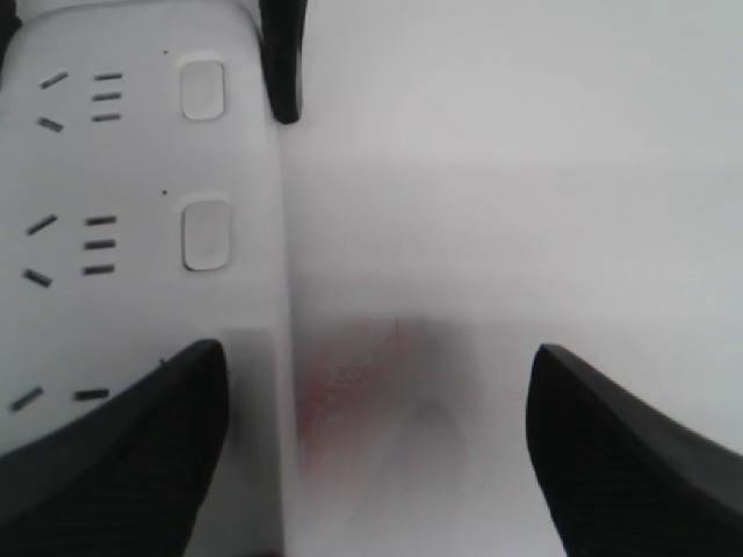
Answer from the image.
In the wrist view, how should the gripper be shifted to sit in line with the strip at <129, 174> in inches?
left 2.4 inches; up 1.6 inches
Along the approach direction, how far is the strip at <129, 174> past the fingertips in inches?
1.7 inches
